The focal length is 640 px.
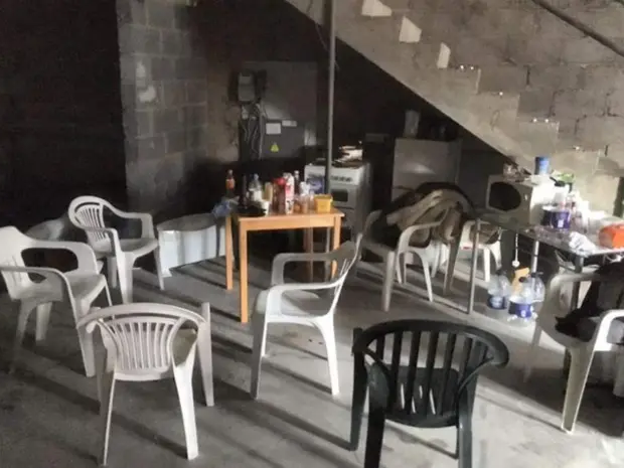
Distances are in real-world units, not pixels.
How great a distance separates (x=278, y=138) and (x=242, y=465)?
3499 millimetres

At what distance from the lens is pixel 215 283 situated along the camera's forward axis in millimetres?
4408

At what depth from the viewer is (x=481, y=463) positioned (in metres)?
2.53

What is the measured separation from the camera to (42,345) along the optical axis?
344cm

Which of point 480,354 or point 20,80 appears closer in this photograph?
point 480,354

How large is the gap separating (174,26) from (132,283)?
6.75 ft

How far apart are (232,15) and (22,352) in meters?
3.29

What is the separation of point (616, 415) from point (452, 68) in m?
2.34

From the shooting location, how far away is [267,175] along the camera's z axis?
5.58 meters

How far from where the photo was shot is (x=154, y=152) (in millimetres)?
4679

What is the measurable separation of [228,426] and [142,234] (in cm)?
186

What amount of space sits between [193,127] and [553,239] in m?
3.22

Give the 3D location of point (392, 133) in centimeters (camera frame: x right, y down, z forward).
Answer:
(69, -87, 548)

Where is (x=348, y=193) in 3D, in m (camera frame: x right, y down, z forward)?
(0.28, -0.30, 4.82)

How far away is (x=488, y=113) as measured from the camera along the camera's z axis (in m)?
4.09

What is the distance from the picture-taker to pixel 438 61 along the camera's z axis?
13.8 ft

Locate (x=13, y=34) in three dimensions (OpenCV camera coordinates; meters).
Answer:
(-2.37, -1.58, 5.05)

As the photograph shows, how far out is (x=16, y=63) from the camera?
5.13 meters

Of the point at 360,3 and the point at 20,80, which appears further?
the point at 20,80

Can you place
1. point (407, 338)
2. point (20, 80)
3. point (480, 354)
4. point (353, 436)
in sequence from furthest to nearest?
point (20, 80)
point (407, 338)
point (353, 436)
point (480, 354)

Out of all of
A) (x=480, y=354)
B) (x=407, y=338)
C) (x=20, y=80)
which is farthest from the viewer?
(x=20, y=80)

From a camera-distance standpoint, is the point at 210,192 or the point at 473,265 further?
the point at 210,192

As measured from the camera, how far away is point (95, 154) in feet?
17.2
